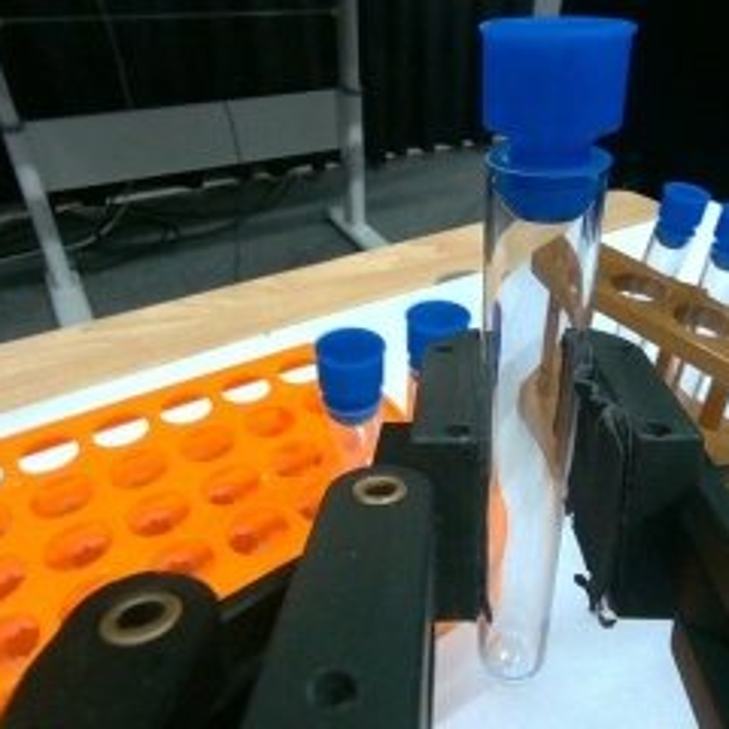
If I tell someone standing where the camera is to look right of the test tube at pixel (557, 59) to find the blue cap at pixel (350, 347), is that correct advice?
no
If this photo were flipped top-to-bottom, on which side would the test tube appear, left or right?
right
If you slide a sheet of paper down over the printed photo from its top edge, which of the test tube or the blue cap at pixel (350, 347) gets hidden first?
the test tube
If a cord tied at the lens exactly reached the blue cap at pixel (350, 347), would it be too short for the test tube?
no
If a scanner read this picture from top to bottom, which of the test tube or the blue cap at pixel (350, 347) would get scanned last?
the blue cap
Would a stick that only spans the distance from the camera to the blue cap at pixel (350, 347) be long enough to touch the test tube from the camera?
yes
